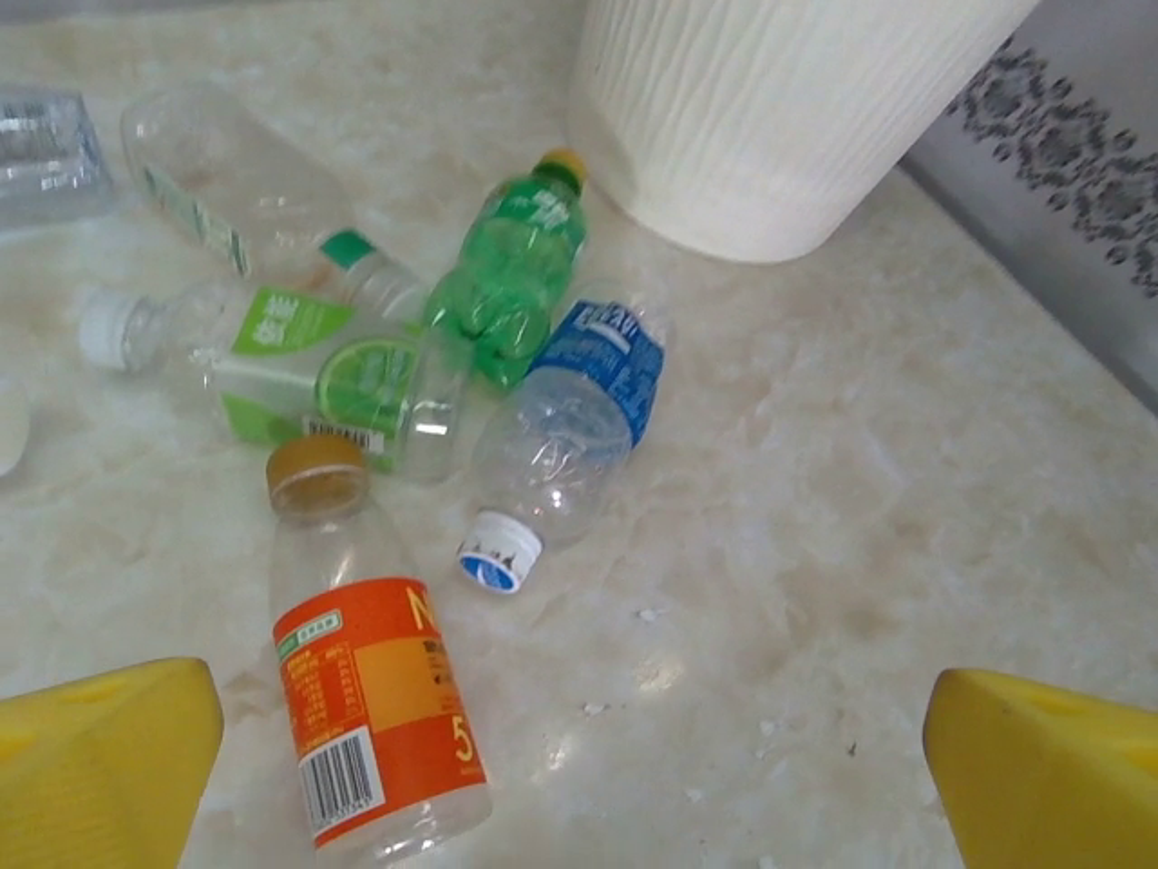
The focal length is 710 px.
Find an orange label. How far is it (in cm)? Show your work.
Location: (384, 741)
Opposite edges: (330, 590), (399, 808)
Span in pixels = √((399 − 330)² + (808 − 590)²) = 229 px
Real span ≈ 7.4 cm
Distance = focal length × real span / span in pixels = 710 × 7.4 / 229 = 22.9 cm
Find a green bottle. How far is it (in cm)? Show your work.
Location: (509, 279)
Opposite edges: (469, 229), (567, 287)
Span in pixels = √((567 − 469)² + (287 − 229)²) = 114 px
Real span ≈ 5.8 cm
Distance = focal length × real span / span in pixels = 710 × 5.8 / 114 = 36.1 cm
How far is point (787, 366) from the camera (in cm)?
44.3
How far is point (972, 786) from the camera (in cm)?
8.5
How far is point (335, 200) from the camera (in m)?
0.348
